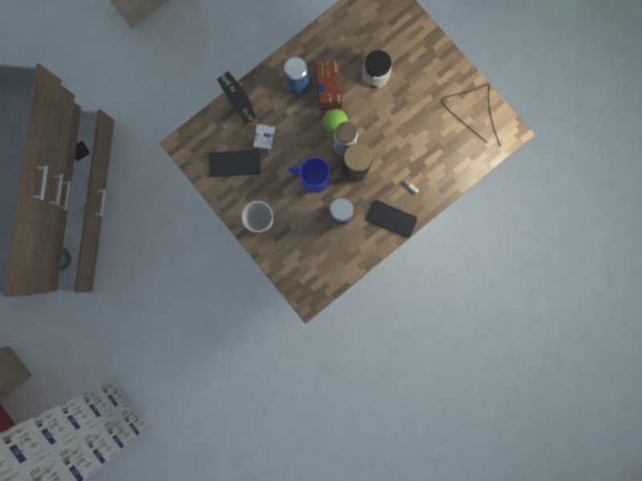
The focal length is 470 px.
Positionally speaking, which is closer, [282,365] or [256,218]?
[256,218]

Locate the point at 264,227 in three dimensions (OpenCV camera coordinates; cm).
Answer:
(-17.1, -4.0, 141.8)

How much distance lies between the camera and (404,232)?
140.6 centimetres

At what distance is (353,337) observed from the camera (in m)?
2.165

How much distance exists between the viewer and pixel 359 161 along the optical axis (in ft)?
4.225

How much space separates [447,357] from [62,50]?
237.3cm

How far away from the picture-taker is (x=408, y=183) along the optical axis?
1411 millimetres

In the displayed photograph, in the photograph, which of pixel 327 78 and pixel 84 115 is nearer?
pixel 327 78

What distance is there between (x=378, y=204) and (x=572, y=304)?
51.27 inches

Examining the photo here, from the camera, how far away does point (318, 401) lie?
84.41 inches

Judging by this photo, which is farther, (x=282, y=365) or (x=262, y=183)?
(x=282, y=365)

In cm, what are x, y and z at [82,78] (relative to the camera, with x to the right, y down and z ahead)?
(-116.7, -79.1, 228.9)

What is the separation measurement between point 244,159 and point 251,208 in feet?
0.576

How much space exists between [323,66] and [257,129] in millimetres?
271

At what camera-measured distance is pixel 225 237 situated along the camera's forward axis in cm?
221.3

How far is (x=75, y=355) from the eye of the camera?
2.180 m

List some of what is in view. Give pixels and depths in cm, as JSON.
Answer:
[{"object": "jar", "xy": [376, 69], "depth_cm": 135.9}, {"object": "phone", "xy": [234, 163], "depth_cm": 143.2}, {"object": "mug", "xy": [313, 174], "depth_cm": 142.9}]

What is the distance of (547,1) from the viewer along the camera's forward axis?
2282mm
